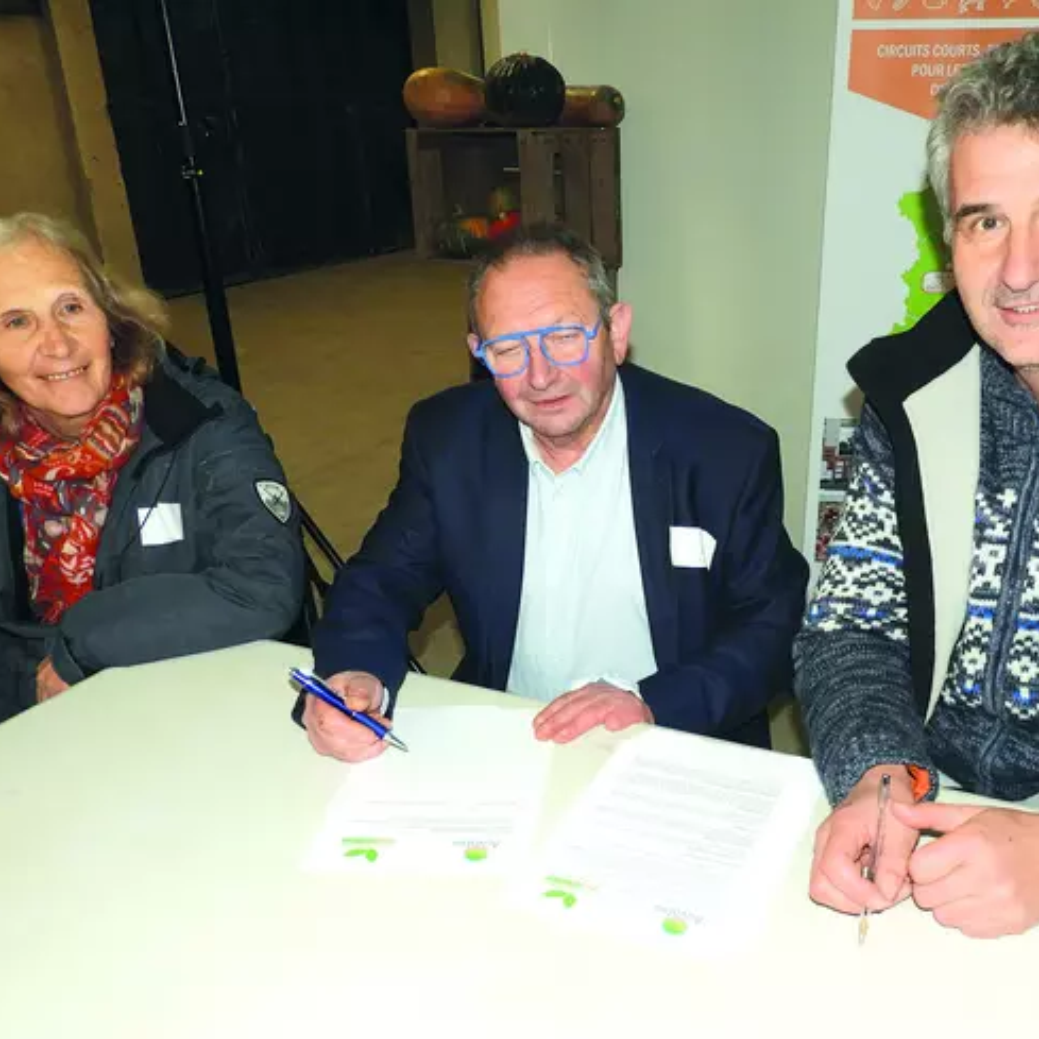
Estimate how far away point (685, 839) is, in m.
1.117
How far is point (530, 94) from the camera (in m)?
2.463
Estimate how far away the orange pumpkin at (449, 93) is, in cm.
248.2
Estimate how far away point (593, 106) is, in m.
2.704
